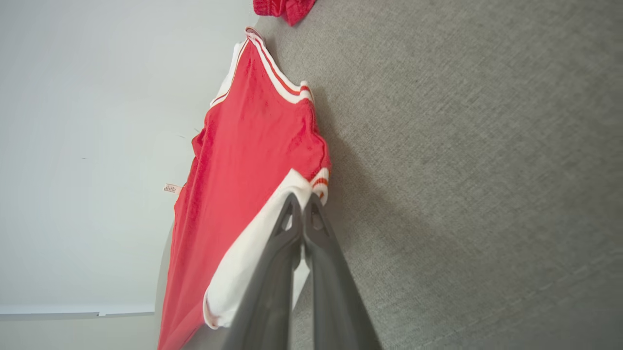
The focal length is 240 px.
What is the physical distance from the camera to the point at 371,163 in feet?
0.423

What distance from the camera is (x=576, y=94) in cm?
7.1

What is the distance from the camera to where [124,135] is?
580 mm

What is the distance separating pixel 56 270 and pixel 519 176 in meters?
1.297

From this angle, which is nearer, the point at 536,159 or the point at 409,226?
the point at 536,159

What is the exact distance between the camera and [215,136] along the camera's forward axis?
34.5 cm

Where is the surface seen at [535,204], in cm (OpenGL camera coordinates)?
(7.4, -0.3, -7.7)

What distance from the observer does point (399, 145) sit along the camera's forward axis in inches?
4.62

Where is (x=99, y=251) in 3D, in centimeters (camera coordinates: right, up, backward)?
(-75.0, -20.0, -82.6)

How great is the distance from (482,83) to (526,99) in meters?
0.018

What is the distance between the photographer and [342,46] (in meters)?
0.155

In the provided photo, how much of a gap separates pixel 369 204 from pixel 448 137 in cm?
4.8

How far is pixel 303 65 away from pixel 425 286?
0.182m

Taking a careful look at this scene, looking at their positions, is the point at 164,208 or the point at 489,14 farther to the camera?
the point at 164,208

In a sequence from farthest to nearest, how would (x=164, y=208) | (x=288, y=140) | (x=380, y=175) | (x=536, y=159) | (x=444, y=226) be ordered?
(x=164, y=208)
(x=288, y=140)
(x=380, y=175)
(x=444, y=226)
(x=536, y=159)

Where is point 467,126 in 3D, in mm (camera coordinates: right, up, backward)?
(62, 27, -95)

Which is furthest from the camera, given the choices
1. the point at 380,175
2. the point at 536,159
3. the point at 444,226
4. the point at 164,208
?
the point at 164,208

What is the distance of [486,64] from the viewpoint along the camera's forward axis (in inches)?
3.62

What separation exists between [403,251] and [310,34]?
183 millimetres

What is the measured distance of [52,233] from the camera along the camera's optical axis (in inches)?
28.69

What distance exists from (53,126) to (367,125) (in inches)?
29.38

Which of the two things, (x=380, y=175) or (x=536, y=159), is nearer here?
(x=536, y=159)

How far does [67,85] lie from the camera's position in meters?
0.480
